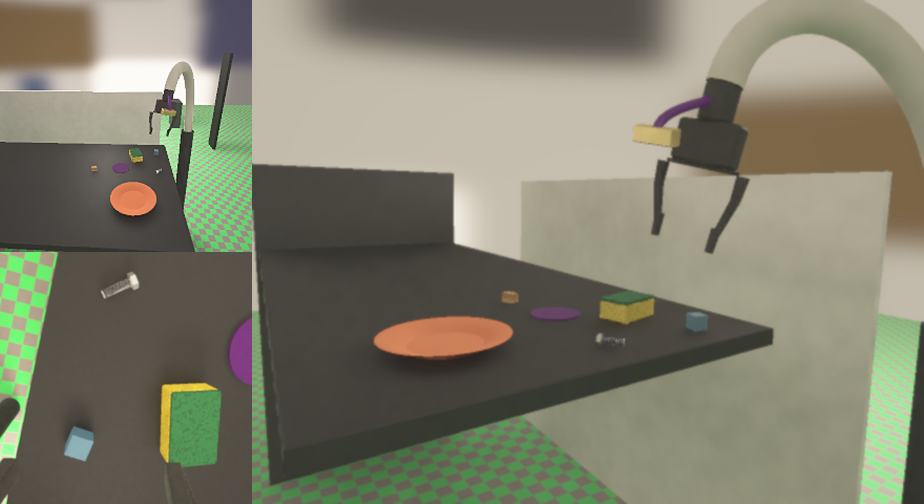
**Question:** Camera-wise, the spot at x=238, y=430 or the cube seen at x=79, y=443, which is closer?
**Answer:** cube seen at x=79, y=443

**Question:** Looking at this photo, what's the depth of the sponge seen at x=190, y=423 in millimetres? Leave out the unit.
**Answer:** 280

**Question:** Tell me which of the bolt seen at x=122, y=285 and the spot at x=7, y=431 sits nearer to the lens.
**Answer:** bolt seen at x=122, y=285

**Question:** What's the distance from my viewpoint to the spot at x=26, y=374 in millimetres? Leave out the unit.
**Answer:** 1137

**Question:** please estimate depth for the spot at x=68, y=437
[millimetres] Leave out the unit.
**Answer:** 299

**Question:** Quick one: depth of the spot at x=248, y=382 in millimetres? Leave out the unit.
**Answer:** 320

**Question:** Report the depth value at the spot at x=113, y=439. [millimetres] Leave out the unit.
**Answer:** 309

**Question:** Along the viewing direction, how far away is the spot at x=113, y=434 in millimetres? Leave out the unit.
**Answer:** 308

